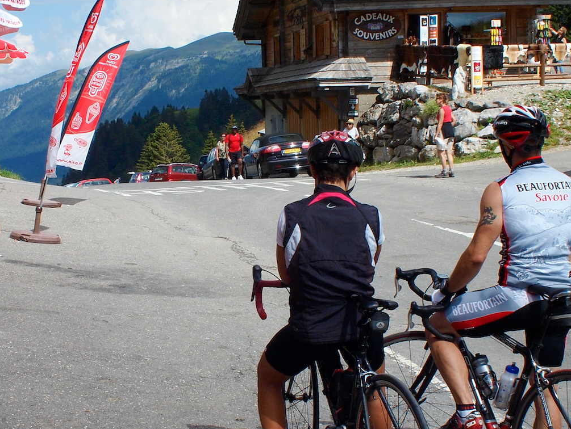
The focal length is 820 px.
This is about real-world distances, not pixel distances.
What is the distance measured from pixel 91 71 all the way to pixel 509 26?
28376 mm

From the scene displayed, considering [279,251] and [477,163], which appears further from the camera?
[477,163]

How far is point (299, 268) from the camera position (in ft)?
11.8

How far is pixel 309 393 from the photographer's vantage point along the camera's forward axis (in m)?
4.11

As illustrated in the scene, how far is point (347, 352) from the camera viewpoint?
376 centimetres

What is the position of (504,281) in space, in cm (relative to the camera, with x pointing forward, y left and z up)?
(386, -98, -30)

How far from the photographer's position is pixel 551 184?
388cm

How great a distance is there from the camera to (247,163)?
1178 inches

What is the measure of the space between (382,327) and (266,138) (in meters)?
26.4

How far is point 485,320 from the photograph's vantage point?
385 cm

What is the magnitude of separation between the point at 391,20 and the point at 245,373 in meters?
30.2

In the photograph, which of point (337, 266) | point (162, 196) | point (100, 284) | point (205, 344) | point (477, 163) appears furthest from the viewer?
point (477, 163)

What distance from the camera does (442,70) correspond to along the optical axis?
105 ft

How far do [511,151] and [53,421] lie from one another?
2.91 meters

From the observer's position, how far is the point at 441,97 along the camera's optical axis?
1164 inches

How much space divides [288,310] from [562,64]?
1133 inches

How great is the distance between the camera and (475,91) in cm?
2944

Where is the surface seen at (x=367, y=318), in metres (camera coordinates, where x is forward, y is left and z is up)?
(3.57, -0.34, -0.44)

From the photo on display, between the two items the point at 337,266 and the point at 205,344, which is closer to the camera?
the point at 337,266

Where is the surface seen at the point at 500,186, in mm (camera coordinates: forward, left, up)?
(3894, -971, 125)

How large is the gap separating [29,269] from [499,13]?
3056 cm

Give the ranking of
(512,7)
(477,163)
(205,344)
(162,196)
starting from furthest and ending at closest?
(512,7)
(477,163)
(162,196)
(205,344)

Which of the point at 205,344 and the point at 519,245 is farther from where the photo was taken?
the point at 205,344
